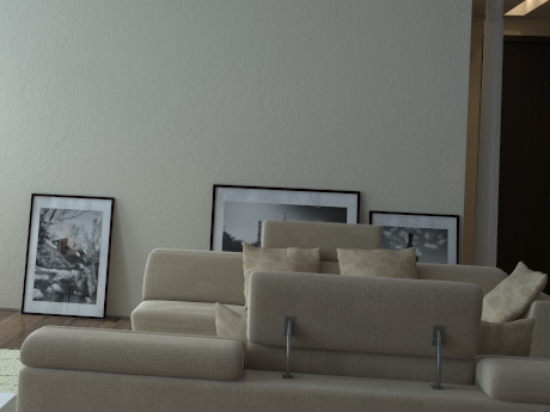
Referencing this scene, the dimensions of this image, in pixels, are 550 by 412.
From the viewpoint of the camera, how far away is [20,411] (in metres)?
3.58

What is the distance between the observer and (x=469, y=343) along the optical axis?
3758mm

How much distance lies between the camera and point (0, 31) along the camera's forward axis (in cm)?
866

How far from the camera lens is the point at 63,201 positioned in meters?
8.69

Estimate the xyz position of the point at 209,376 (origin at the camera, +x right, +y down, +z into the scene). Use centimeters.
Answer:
(-22, 57, 358)

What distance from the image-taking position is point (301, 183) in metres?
8.71

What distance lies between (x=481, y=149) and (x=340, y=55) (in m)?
1.48

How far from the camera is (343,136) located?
8.69 m

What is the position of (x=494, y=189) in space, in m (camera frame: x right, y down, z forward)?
(1.81, -0.15, 9.12)

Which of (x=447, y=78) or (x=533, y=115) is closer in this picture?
(x=447, y=78)

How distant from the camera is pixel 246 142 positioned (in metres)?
8.69

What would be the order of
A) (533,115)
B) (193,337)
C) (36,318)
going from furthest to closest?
(533,115), (36,318), (193,337)

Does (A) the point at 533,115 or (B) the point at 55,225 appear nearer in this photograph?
(B) the point at 55,225

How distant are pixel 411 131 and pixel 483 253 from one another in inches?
49.2

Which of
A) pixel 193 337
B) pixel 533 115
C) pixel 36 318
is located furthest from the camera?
pixel 533 115

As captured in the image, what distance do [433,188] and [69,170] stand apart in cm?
296

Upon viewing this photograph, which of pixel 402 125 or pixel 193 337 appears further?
pixel 402 125

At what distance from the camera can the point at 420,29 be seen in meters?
8.65

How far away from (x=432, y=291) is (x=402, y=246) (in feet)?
16.3

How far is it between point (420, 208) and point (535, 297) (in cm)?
223

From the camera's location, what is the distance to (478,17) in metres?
11.6

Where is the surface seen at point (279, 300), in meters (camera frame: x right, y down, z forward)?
(0.01, 0.32, 3.72)

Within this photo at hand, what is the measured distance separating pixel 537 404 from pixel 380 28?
215 inches
